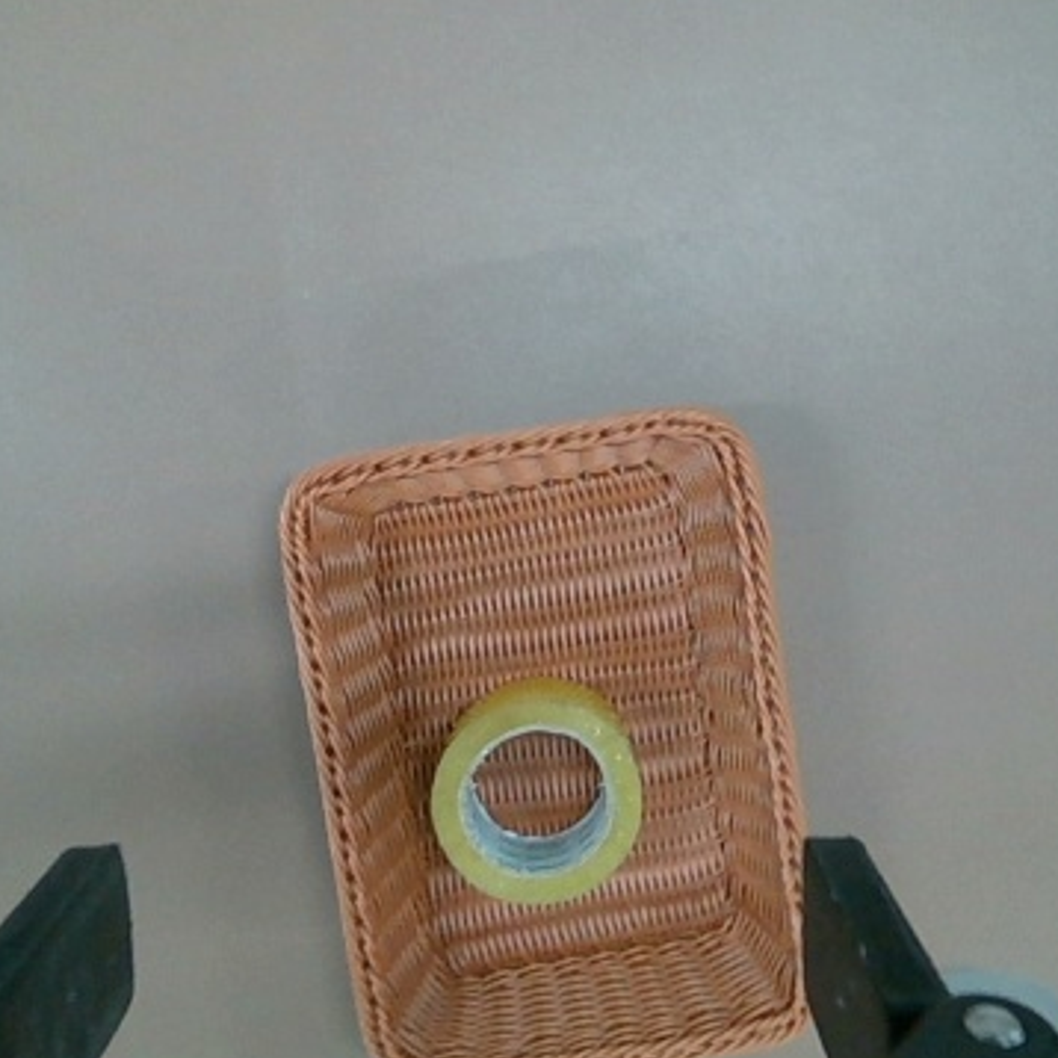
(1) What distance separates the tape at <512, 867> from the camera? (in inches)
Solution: about 24.4 in
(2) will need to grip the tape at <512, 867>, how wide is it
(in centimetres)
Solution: about 11.0 cm
